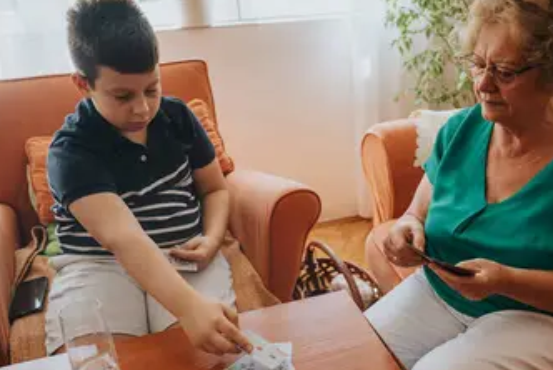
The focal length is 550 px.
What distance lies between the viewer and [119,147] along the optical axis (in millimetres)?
1344

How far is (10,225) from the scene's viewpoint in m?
1.70

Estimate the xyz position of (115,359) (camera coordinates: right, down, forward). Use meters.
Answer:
(-0.27, 0.30, 0.98)

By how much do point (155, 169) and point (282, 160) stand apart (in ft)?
4.66

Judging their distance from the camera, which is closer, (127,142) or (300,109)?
(127,142)

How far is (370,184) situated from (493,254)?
75 cm

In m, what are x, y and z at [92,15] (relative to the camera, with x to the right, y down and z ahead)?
(-0.36, -0.34, 1.19)

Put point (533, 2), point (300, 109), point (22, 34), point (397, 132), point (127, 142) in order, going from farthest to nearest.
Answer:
point (300, 109), point (22, 34), point (397, 132), point (127, 142), point (533, 2)

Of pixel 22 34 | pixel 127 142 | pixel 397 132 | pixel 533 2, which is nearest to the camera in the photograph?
pixel 533 2

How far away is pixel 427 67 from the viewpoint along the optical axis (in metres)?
2.52

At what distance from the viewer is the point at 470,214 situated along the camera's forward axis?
1.12m

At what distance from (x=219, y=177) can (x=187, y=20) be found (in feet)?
3.75

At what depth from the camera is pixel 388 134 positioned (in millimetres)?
1680

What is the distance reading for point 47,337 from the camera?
1.25 meters

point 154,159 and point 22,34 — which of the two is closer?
point 154,159

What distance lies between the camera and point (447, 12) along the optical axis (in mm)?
2214

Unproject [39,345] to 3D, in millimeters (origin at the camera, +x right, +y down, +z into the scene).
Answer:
(-510, 352, 1269)

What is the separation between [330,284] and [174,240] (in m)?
0.56

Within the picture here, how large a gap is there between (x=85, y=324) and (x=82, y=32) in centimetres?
58

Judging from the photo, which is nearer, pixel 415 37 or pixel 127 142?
pixel 127 142

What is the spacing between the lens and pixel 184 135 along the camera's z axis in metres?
1.49

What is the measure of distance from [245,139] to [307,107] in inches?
13.2

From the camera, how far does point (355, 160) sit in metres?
2.84
